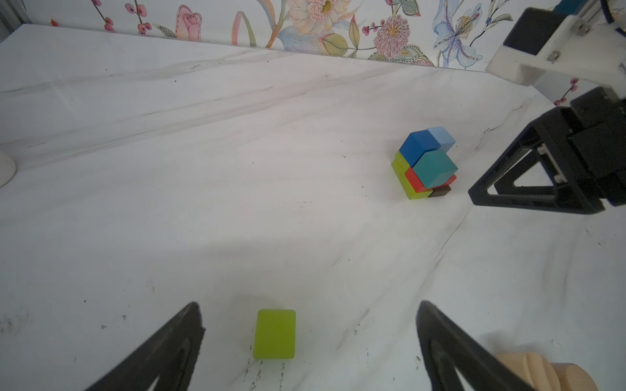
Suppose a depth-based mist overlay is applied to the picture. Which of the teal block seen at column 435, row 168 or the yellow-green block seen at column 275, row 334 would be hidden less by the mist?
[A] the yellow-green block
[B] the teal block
[A]
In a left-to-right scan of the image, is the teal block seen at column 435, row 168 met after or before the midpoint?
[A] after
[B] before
[A]
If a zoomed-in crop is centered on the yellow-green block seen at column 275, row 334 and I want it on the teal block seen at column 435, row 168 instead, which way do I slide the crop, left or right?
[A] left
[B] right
[B]
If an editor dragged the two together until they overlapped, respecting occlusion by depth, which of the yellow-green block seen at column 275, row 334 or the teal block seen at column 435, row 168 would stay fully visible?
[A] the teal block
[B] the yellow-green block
[B]
